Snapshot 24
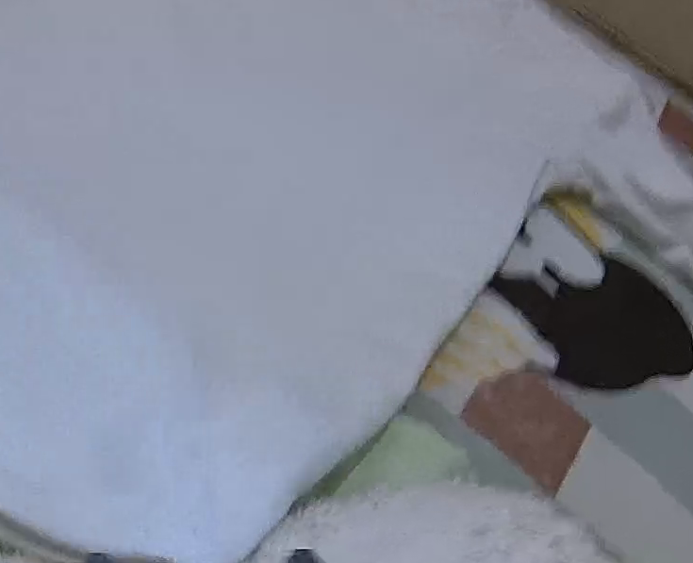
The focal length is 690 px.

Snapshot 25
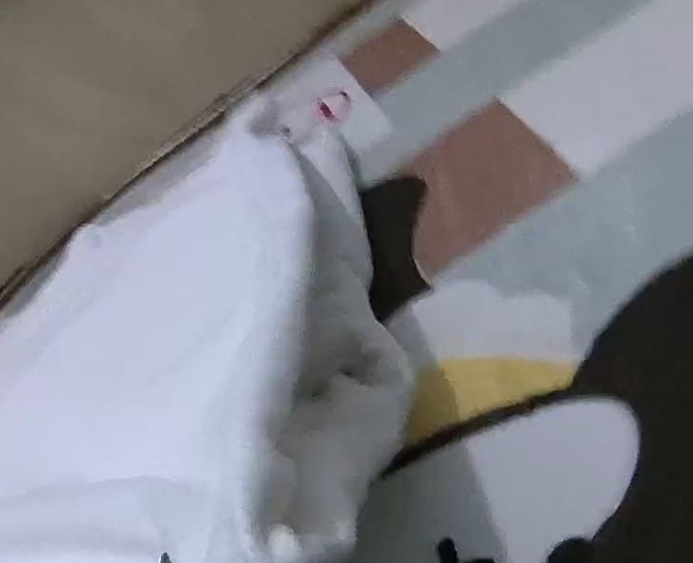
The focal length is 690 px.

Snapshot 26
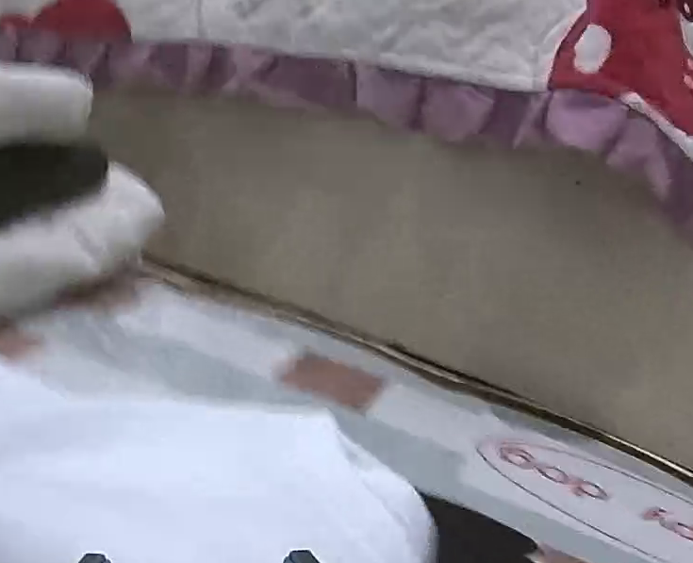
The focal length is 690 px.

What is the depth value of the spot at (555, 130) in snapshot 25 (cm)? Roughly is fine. Its depth is about 26 cm.
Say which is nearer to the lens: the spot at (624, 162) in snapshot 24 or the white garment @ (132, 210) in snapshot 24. Looks like the white garment @ (132, 210) in snapshot 24.
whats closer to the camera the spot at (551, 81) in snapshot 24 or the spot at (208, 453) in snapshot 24 The spot at (208, 453) in snapshot 24, by the look of it.
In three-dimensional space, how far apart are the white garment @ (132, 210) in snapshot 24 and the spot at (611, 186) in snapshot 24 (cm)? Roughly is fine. It's about 35 cm.
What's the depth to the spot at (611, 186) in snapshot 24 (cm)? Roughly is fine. The depth is 50 cm.
